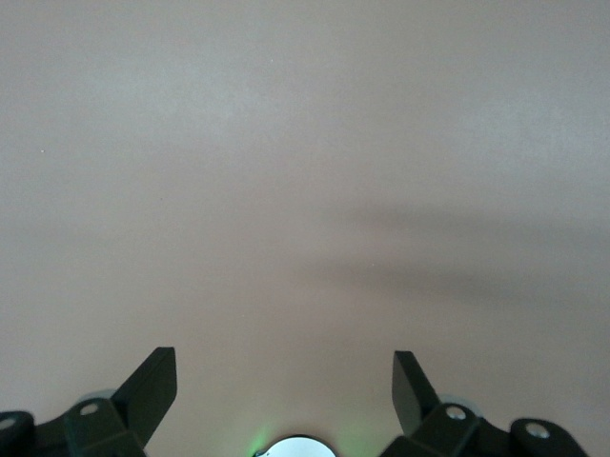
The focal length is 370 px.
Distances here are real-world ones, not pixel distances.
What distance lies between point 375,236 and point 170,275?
34.3 centimetres

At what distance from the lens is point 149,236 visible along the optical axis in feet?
1.97

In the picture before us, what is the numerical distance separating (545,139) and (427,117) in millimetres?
183

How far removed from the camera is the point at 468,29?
525mm

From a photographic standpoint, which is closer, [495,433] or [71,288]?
[495,433]

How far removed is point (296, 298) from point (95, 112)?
1.405 feet

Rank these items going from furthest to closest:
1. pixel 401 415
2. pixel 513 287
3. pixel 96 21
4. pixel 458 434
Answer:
1. pixel 513 287
2. pixel 96 21
3. pixel 401 415
4. pixel 458 434

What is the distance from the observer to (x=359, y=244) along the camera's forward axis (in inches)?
23.38

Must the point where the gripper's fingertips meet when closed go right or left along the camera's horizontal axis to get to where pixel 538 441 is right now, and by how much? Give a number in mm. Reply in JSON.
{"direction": "right", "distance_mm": 68}

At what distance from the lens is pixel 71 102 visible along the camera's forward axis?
56.0 cm

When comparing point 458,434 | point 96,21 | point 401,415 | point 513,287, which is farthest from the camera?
point 513,287

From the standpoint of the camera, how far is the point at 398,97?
54.7 centimetres

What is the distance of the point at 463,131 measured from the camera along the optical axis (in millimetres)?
555

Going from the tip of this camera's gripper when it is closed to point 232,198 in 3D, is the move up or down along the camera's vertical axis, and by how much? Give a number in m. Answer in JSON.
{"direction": "up", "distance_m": 0.116}

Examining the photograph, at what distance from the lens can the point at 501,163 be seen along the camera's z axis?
56.2 cm

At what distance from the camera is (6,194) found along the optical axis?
59.2 cm

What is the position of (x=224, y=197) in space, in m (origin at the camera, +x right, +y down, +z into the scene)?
(-0.132, -0.055, 0.584)

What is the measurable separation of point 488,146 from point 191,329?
56.6cm

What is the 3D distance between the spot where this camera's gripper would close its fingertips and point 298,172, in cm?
43.7

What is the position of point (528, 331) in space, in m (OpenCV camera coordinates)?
(0.372, 0.167, 0.617)

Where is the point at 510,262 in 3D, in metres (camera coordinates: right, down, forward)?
(0.327, 0.048, 0.594)

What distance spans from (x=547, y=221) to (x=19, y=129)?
839mm

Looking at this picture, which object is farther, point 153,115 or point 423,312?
point 423,312

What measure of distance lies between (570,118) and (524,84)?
0.288 feet

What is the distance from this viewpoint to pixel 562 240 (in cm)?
58.5

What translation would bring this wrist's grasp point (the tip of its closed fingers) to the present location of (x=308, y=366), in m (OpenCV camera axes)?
(0.011, 0.170, 0.477)
